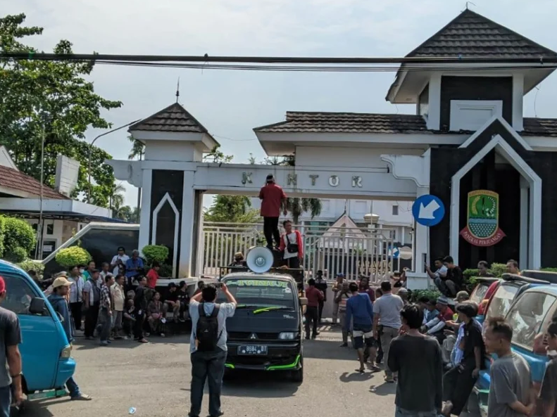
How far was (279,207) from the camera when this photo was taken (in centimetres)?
1570

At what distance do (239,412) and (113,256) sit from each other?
1142cm

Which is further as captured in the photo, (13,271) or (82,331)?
(82,331)

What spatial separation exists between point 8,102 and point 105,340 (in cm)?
2455

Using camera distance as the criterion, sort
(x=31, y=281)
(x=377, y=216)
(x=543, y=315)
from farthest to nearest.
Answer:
(x=377, y=216)
(x=31, y=281)
(x=543, y=315)

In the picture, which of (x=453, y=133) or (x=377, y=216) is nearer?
(x=453, y=133)

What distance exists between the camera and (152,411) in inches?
334

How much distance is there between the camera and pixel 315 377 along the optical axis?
1151 cm

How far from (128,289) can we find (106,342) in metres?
1.94

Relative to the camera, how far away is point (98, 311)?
14481 millimetres

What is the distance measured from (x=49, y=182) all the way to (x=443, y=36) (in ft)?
81.7

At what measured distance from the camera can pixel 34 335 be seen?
7.87 metres

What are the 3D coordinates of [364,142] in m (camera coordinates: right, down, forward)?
(2.42, -1.87, 18.18)

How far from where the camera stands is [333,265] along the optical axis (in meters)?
18.6

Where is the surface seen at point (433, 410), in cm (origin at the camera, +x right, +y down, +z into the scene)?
(136, 177, 565)

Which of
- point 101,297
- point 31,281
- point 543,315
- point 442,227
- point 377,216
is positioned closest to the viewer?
point 543,315

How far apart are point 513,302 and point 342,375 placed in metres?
4.72

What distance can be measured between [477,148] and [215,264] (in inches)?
317

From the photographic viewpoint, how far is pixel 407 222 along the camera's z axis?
56.4 metres

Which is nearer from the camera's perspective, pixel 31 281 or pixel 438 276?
pixel 31 281

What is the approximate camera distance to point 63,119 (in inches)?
1423

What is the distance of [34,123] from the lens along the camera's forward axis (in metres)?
35.3

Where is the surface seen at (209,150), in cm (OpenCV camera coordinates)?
(-209, -174, 1926)
